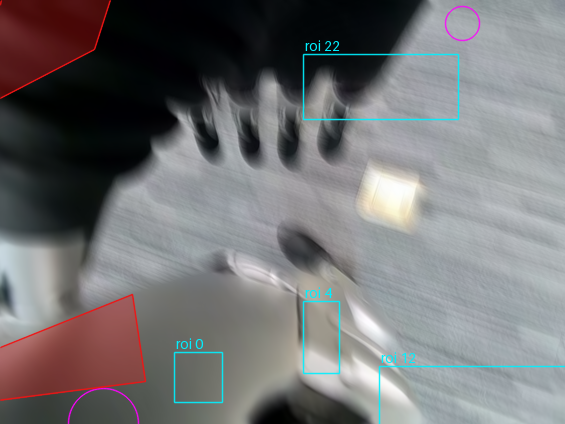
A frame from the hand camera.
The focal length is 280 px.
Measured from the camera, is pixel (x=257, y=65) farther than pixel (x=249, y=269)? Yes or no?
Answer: No.
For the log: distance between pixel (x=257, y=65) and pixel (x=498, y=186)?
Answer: ~654 millimeters.
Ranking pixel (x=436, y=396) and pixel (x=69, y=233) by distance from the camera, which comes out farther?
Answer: Pixel (x=436, y=396).
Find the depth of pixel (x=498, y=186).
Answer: ~538 millimeters.
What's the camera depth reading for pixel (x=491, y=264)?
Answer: ~531 millimeters.
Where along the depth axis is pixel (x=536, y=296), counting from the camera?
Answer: ~516 millimeters.
